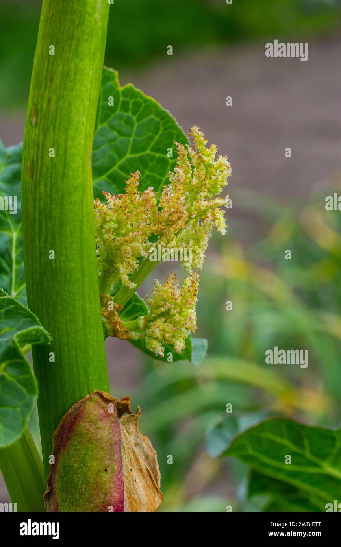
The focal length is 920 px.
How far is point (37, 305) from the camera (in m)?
0.368
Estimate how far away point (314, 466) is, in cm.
55.3
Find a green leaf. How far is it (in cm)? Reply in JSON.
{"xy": [131, 138], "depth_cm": 47.0}
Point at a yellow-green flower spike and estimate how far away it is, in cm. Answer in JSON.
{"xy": [172, 314], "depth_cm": 38.2}
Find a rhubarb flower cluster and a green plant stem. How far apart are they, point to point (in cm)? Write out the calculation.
Rhubarb flower cluster: at (170, 234), depth ≈ 37.2 cm
Green plant stem: at (136, 279), depth ≈ 38.4 cm
Difference across the image ≈ 2.3 cm
Depth difference = 38.4 - 37.2 = 1.2 cm
Total distance = √(difference across the image² + depth difference²) = √(2.3² + 1.2²) = 2.6 cm
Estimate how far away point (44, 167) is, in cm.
35.6
